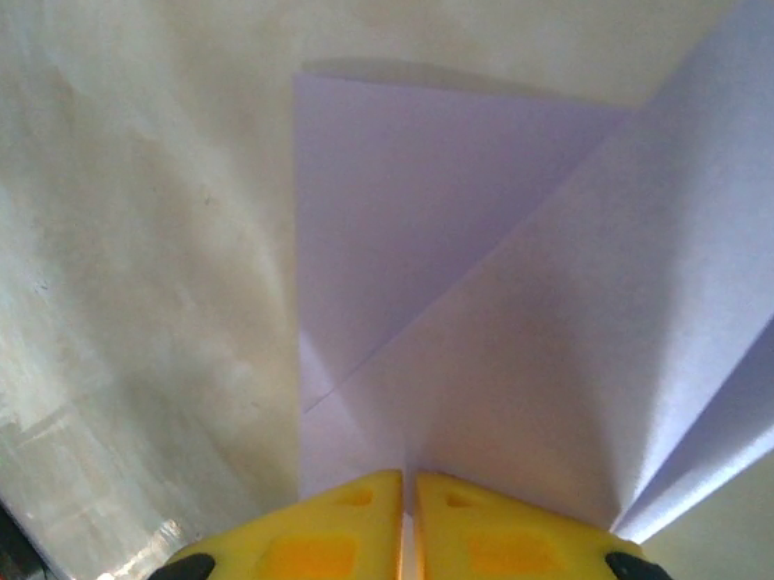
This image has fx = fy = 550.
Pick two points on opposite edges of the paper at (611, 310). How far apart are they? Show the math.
Physical span ≈ 3.0 cm
Opposite edges: (517, 225), (711, 401)
Apparent span = sqrt((711 - 517)^2 + (401 - 225)^2) = 262 px
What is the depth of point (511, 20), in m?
0.062
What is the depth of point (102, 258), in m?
0.145
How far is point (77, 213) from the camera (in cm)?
14.7
